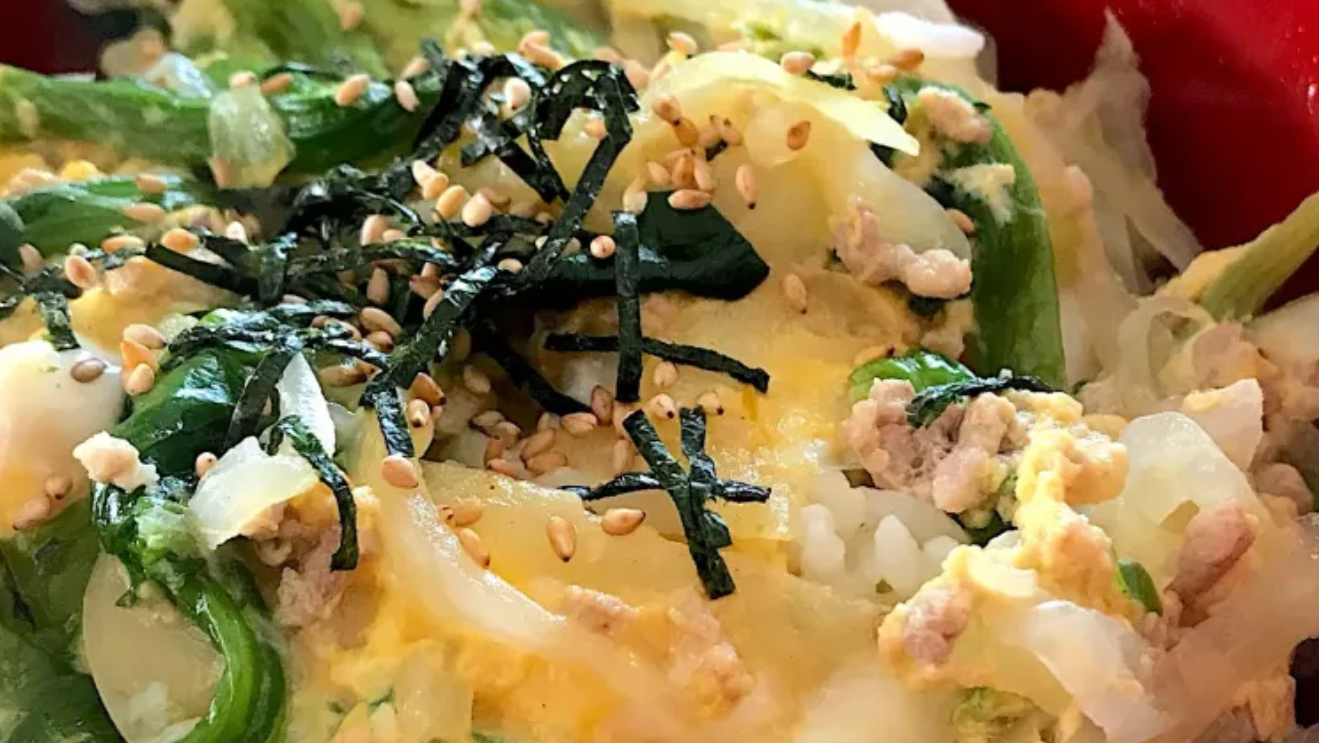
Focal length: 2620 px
**Question:** What's the real length of the shredded nori strip @ x=663, y=355, longest dimension? Reply in plain English.
**Answer:** At its longest, the shredded nori strip @ x=663, y=355 measures roughly 0.020 meters.

**Question:** What's the z-distance of the green onion piece @ x=1275, y=256 from the camera? Reply in plain English.
**Answer:** From the lens, the green onion piece @ x=1275, y=256 is about 0.246 meters away.

**Question:** Camera distance of the shredded nori strip @ x=663, y=355? Reply in plain English.
**Answer:** From the viewpoint of this photo, the shredded nori strip @ x=663, y=355 is 0.229 meters away.

